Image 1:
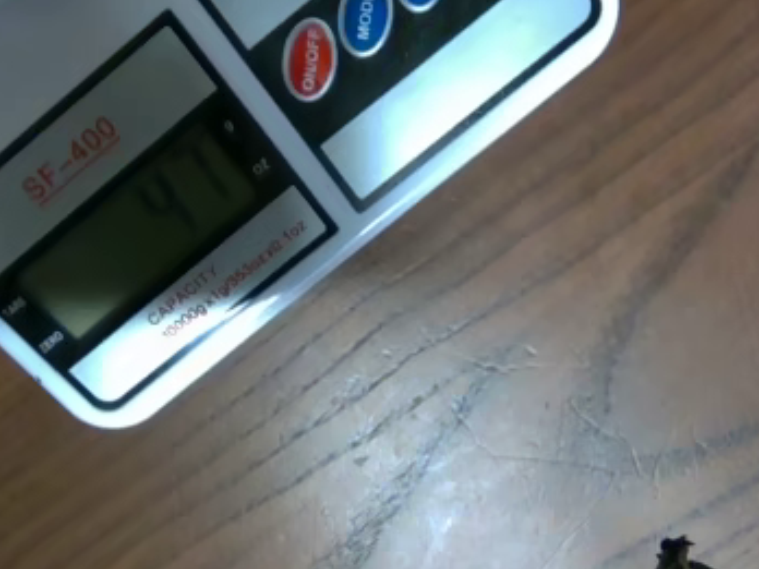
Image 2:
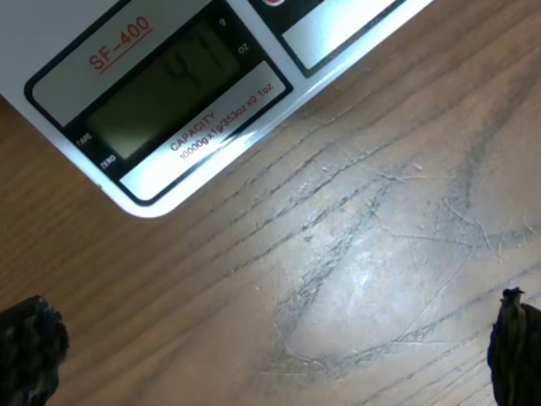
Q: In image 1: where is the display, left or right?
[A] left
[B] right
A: [A]
